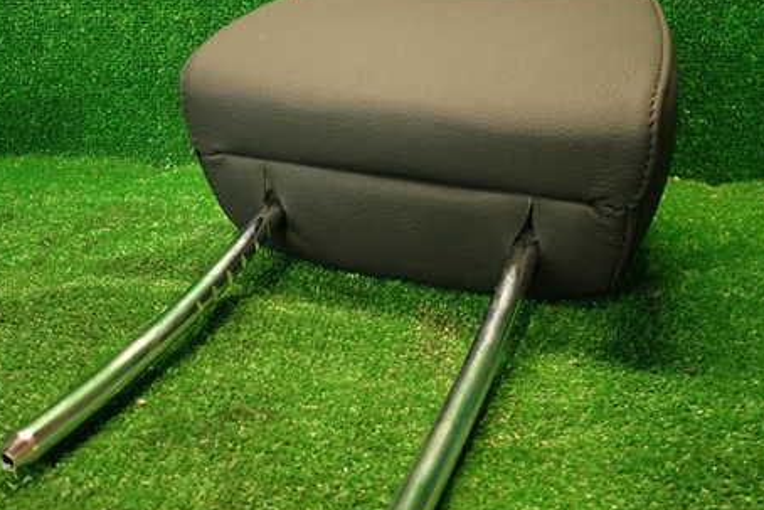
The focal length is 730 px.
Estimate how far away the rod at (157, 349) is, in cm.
34.6
